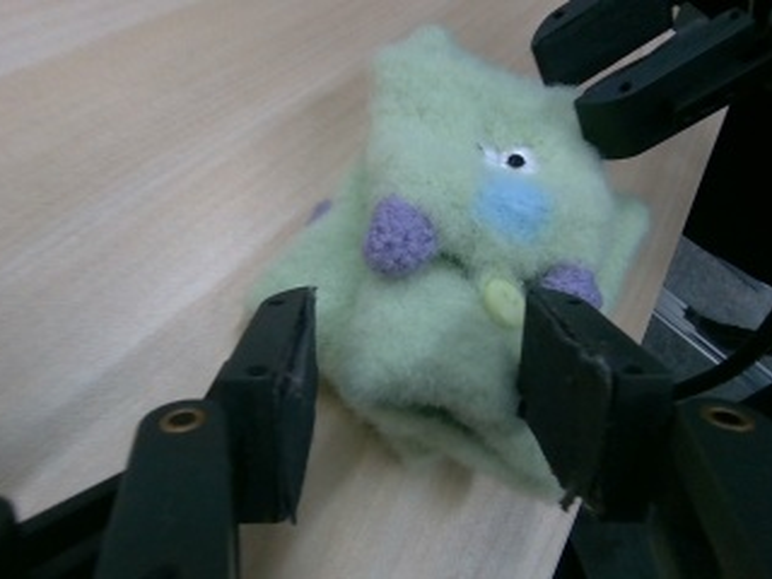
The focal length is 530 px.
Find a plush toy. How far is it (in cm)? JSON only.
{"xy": [466, 264], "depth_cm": 11.5}
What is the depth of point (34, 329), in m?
0.111
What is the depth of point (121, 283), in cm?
12.3
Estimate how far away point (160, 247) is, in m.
0.130
